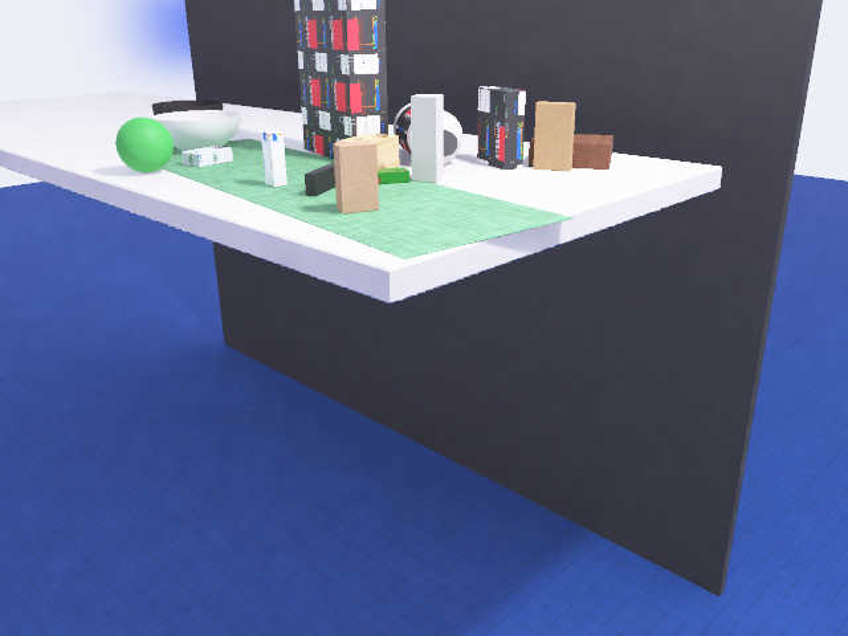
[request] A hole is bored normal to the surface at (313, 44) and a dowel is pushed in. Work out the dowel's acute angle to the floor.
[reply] 0°
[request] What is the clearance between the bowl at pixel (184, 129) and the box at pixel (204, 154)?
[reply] 3.2 centimetres
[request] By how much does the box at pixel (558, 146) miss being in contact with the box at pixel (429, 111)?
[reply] 12.5 centimetres
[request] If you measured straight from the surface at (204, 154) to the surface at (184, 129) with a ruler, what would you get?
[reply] 8.6 centimetres
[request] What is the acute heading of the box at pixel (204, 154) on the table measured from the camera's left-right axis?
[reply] 55°
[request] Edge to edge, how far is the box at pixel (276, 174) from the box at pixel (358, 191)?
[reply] 13.4 centimetres
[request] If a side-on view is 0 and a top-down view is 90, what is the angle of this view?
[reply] 22°
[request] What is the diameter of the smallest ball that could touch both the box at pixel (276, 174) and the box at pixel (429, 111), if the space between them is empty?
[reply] 14.2 centimetres
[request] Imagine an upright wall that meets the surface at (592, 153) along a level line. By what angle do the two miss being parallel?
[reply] 0°
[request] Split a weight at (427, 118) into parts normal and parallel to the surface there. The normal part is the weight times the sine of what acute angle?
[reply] 0°
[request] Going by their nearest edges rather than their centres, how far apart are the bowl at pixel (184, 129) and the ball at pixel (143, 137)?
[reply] 7.3 centimetres
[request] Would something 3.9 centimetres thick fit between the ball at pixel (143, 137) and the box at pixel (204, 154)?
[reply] no
